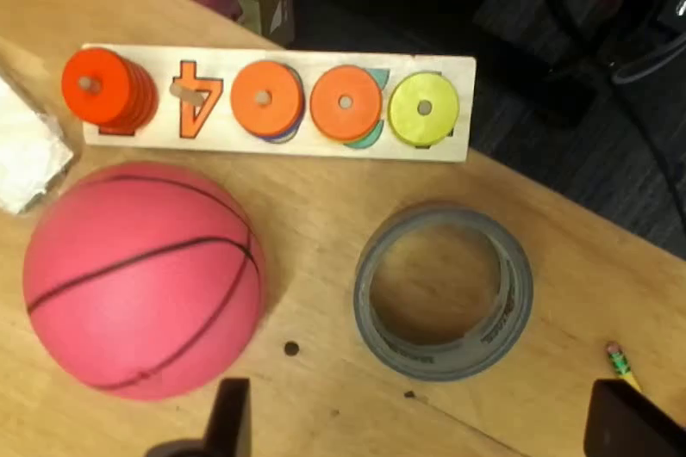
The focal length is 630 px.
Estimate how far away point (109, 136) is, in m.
0.359
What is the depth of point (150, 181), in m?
0.287
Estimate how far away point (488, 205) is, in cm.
35.8
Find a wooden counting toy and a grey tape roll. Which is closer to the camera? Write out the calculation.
Wooden counting toy: at (278, 103), depth: about 32.5 cm
Grey tape roll: at (442, 293), depth: about 37.3 cm
Depths: 32.5 < 37.3
Closer: wooden counting toy
